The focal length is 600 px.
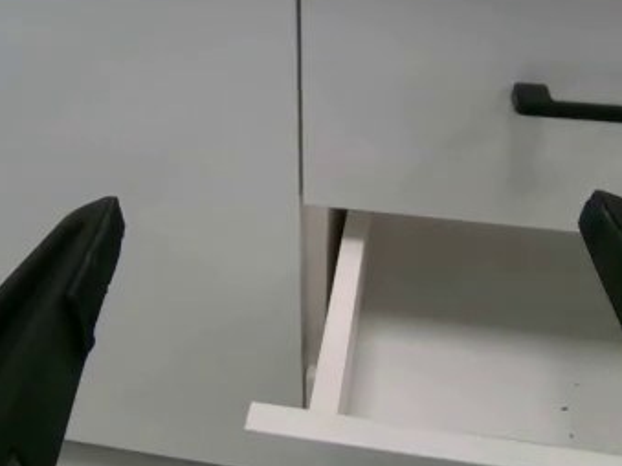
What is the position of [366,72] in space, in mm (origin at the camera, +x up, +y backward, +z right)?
(103, -388, 35)

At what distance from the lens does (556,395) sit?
21.09 inches

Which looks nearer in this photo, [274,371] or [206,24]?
[206,24]

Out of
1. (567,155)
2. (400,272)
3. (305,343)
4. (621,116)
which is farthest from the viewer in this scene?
(400,272)

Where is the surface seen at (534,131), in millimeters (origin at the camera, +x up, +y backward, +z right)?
(67, -395, 148)

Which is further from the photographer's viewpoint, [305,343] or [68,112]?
[305,343]

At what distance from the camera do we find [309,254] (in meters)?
0.50

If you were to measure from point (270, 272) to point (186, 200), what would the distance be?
0.311 ft

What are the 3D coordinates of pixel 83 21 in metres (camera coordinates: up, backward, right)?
(0.139, -0.396, -0.149)

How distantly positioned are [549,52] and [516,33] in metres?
0.02

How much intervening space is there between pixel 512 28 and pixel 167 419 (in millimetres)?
555

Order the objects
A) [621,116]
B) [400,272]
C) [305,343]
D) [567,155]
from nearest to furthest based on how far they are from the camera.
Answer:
[621,116] → [567,155] → [305,343] → [400,272]

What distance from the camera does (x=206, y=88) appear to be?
41.3 cm

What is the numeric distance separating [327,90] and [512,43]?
0.12 meters

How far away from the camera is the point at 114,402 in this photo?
27.00 inches

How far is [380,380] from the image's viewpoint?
1.797 ft

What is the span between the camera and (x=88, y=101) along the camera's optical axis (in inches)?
17.12

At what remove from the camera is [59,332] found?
0.10m

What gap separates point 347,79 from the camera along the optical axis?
39.4 cm

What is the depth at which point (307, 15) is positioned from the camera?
37.1 centimetres

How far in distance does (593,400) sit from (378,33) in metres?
0.38

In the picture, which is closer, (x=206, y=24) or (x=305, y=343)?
(x=206, y=24)

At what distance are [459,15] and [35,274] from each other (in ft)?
1.05
